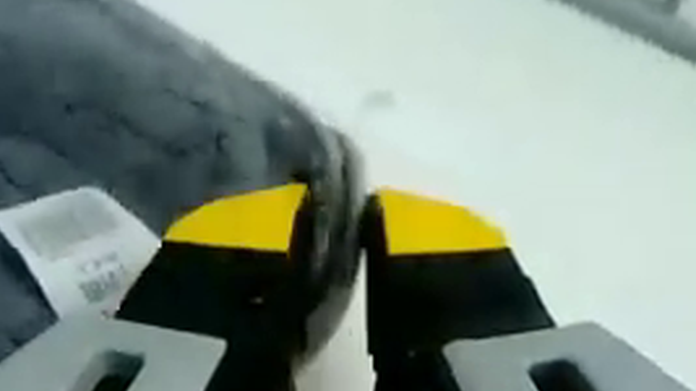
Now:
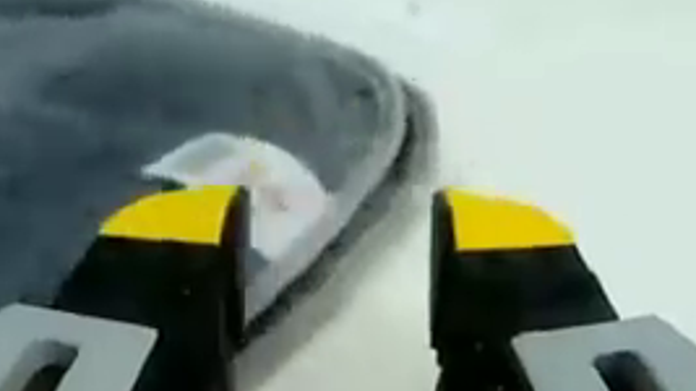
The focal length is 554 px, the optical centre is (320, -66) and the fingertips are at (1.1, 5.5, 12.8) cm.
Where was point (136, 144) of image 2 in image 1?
[1, 174]
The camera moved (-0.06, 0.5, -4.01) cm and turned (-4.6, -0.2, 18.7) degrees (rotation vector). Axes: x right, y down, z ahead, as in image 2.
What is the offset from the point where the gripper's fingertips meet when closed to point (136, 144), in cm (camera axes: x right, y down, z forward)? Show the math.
Same point in image 1: (1, 174)
Lens distortion: too large to triangulate
Estimated depth ~ 17.5 cm
Right of the camera ~ -6.4 cm
Down from the camera ~ 7.3 cm
From the fingertips = (right, down, depth) - fingertips = (-6.4, 7.3, 17.5) - (1.1, 5.5, 12.8) = (-7.5, 1.8, 4.7) cm
Between the fingers? no
